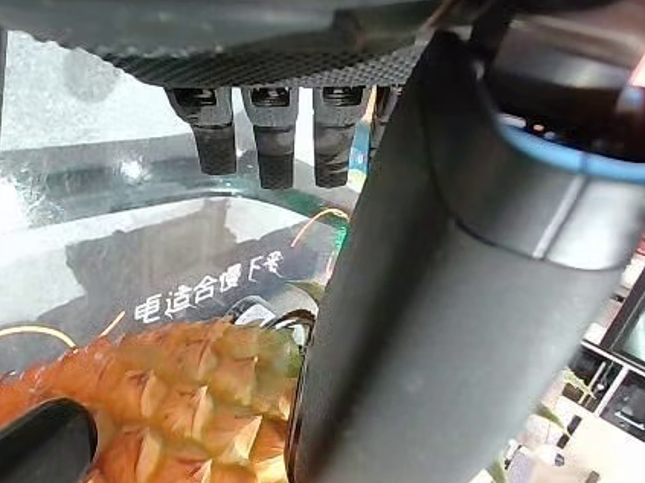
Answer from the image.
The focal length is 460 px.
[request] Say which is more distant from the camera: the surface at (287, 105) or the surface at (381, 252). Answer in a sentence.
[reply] Out of the surface at (287, 105) and the surface at (381, 252), the one further from the camera is the surface at (287, 105).
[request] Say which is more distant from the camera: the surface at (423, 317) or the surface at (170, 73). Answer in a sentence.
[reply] Out of the surface at (423, 317) and the surface at (170, 73), the one further from the camera is the surface at (170, 73).
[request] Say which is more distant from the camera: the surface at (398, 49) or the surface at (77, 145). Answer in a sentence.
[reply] Out of the surface at (398, 49) and the surface at (77, 145), the one further from the camera is the surface at (77, 145).
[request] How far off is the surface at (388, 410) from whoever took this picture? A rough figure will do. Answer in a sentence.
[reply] Looking through the camera, the surface at (388, 410) is about 8 cm away.
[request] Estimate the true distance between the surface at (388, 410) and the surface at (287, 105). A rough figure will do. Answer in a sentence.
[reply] The distance of the surface at (388, 410) from the surface at (287, 105) is about 11 cm.
